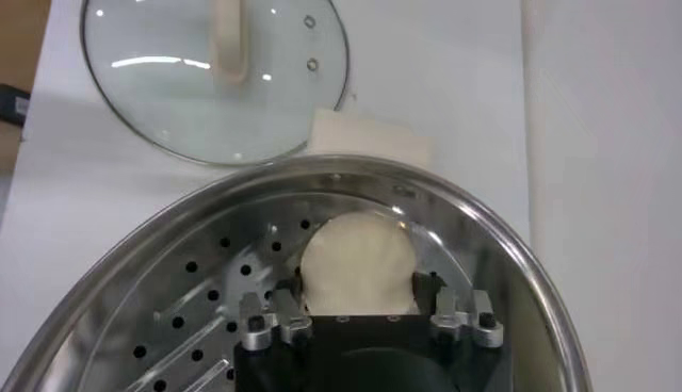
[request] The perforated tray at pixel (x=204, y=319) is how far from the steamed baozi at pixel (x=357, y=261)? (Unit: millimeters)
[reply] Close to 107 millimeters.
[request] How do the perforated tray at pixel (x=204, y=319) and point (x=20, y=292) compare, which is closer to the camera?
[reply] It's the perforated tray at pixel (x=204, y=319).
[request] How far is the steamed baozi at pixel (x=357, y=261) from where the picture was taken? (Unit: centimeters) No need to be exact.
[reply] The steamed baozi at pixel (x=357, y=261) sits about 24 centimeters away.
